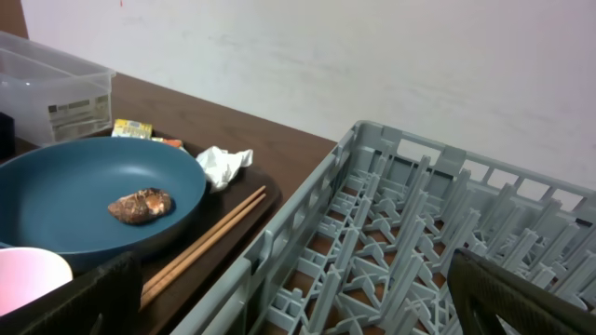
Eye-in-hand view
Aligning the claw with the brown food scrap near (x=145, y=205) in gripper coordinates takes 16 cm to the left and 10 cm down.
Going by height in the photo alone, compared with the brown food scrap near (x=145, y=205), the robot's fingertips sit lower.
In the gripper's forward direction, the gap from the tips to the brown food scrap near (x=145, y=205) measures 21 cm.
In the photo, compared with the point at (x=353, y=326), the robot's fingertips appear higher.
